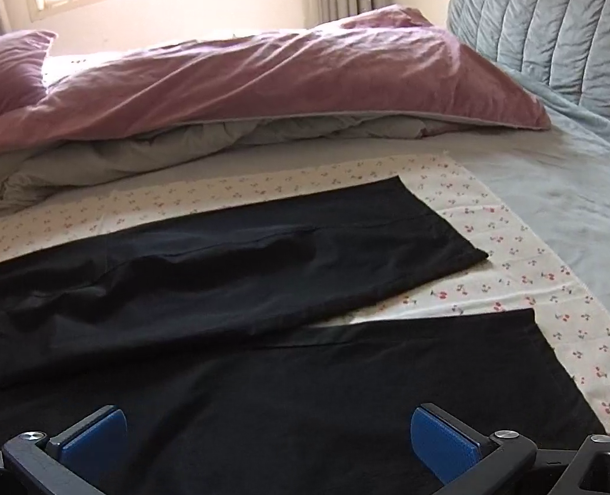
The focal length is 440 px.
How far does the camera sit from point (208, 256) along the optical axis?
1.444ft

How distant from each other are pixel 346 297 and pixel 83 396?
0.247 meters

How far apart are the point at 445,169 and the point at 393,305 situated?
347 millimetres

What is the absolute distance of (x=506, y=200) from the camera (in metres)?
0.570

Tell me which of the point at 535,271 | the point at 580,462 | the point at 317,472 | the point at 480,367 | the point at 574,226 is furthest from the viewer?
the point at 574,226

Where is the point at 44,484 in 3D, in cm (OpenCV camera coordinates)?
(-4.7, 4.2, 6.0)

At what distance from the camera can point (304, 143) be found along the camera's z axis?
2.590ft

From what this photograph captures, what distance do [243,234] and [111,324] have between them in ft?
0.607

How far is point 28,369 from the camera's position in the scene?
32.0cm

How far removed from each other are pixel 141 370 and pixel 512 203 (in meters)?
0.510

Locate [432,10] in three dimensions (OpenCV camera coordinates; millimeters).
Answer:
(615, -1145, 1817)

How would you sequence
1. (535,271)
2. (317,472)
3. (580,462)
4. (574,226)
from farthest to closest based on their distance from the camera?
1. (574,226)
2. (535,271)
3. (317,472)
4. (580,462)

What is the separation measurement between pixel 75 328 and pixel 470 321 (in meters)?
0.365

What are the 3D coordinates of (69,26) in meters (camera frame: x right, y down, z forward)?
(-1.288, -1.309, 2.009)

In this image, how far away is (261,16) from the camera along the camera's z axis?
2230 millimetres

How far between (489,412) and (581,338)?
5.50 inches

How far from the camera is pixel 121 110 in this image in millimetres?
671

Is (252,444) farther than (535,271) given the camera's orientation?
No

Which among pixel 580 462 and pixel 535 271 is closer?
pixel 580 462

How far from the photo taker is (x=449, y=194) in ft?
1.925

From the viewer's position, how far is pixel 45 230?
57.4 centimetres

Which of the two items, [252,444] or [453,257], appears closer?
[252,444]

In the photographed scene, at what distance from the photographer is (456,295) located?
404mm
